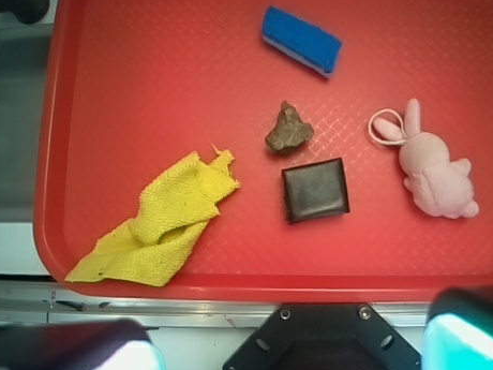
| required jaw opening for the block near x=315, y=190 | 4.8 cm. |
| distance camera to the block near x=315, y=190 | 26.9 cm. |
